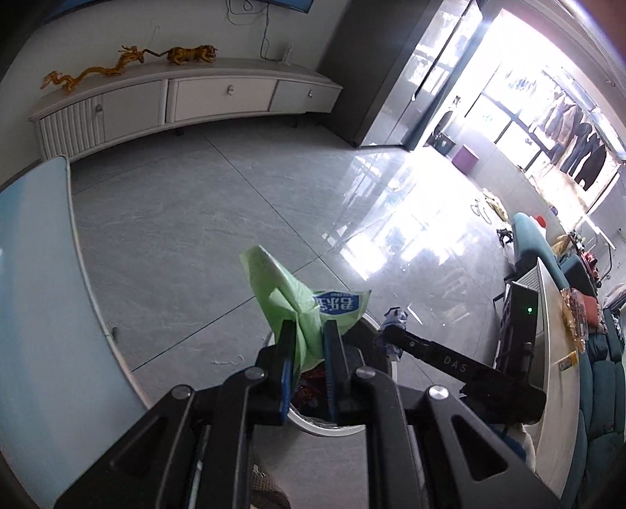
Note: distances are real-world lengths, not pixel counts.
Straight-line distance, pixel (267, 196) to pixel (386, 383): 38.0 inches.
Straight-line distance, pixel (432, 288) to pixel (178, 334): 40.6 inches.
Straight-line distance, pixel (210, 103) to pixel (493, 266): 84.6 inches.
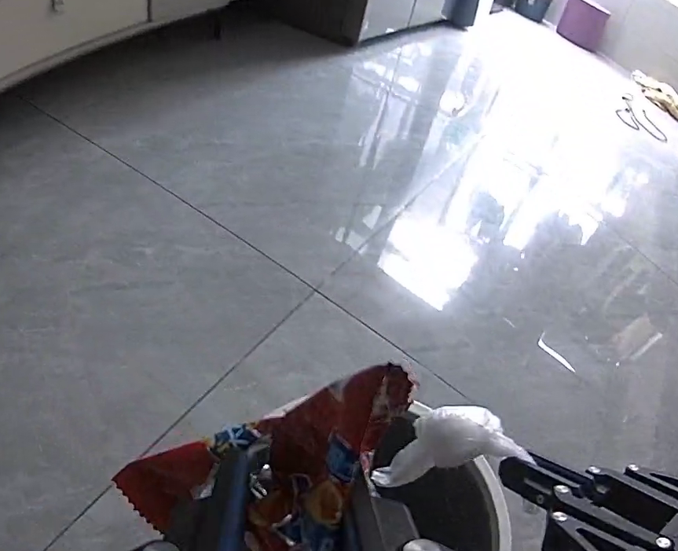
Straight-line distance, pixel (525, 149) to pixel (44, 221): 51.8 inches.
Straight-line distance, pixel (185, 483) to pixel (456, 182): 44.1 inches.
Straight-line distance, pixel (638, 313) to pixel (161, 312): 41.9 inches.
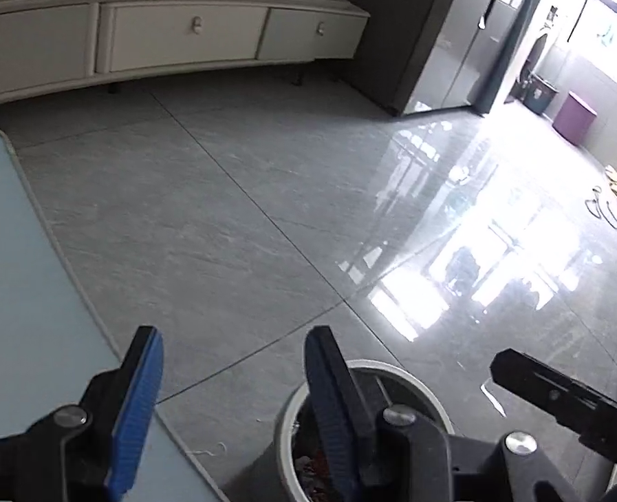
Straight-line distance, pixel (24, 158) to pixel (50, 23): 14.4 inches.
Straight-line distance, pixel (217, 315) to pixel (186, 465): 24.8 inches.
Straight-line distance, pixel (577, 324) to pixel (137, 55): 67.6 inches.
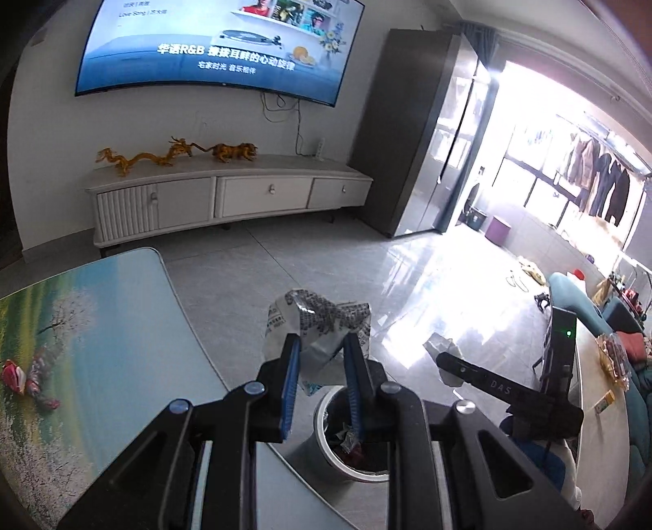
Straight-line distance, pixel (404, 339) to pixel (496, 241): 117.6 inches.
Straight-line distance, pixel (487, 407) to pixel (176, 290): 56.8 inches.
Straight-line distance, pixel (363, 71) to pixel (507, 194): 111.1 inches.
